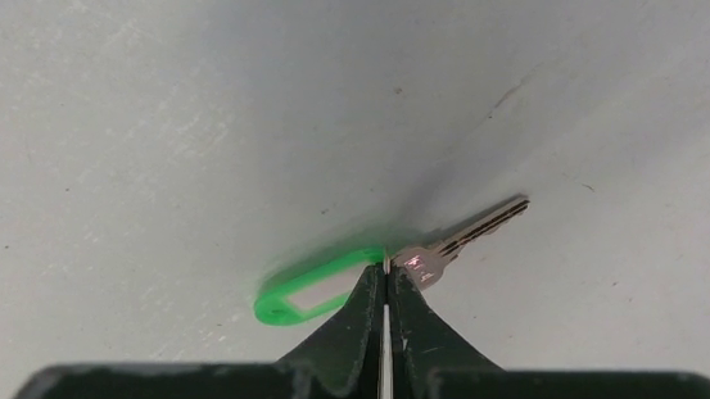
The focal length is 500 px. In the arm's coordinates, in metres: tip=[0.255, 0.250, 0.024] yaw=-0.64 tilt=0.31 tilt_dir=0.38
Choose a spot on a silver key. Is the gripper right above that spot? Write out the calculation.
Silver key: at (473, 231)
Where the gripper would land: (381, 251)
Offset right in the picture ≈ 0.029 m
Offset up in the picture ≈ 0.005 m
Picture right, in the arm's axes = (cos(yaw), sin(yaw)) = (cos(-0.64), sin(-0.64)) = (0.802, -0.597)
Picture up, in the arm's axes = (-sin(yaw), cos(yaw)) = (0.597, 0.802)
Move = offset right × picture right + offset up × picture up = 0.029 × (0.802, -0.597) + 0.005 × (0.597, 0.802) = (0.026, -0.013) m
Goal = tip + move = (0.255, 0.250) + (0.026, -0.013) = (0.281, 0.237) m
Length of the move = √(0.026² + (-0.013)²) = 0.029 m
Lined up (within 0.02 m)? 0.029 ≥ 0.02, so no
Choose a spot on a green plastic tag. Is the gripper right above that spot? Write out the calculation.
Green plastic tag: at (308, 291)
Where the gripper would land: (381, 251)
Offset right in the picture ≈ -0.023 m
Offset up in the picture ≈ -0.014 m
Picture right, in the arm's axes = (cos(yaw), sin(yaw)) = (cos(-0.64), sin(-0.64)) = (0.802, -0.597)
Picture up, in the arm's axes = (-sin(yaw), cos(yaw)) = (0.597, 0.802)
Move = offset right × picture right + offset up × picture up = -0.023 × (0.802, -0.597) + (-0.014) × (0.597, 0.802) = (-0.027, 0.003) m
Goal = tip + move = (0.255, 0.250) + (-0.027, 0.003) = (0.228, 0.253) m
Length of the move = √((-0.027)² + 0.003²) = 0.027 m
Lined up (within 0.02 m)? 0.027 ≥ 0.02, so no
